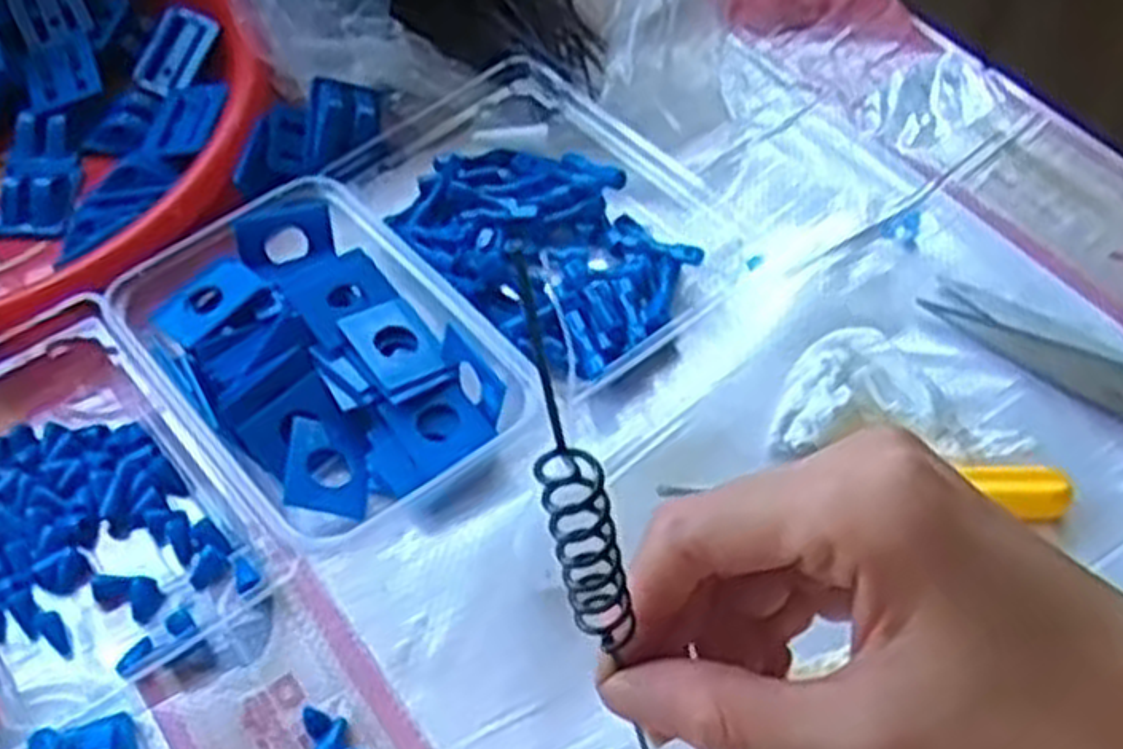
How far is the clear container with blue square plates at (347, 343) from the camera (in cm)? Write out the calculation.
Edges: (218, 225), (447, 511)
Physical size: about 14.4 cm
Size in the image = sqrt((447 - 218)^2 + (511 - 225)^2) = 366 px
Focal length: about 1190 px
Depth = focal length * physical size / size in the image = 1190 * 14.4 / 366 = 46.8 cm
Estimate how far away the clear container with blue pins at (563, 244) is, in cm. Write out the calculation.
Edges: (416, 112), (670, 343)
Physical size: about 14.9 cm
Size in the image = sqrt((670 - 416)^2 + (343 - 112)^2) = 343 px
Depth = focal length * physical size / size in the image = 1190 * 14.9 / 343 = 51.7 cm
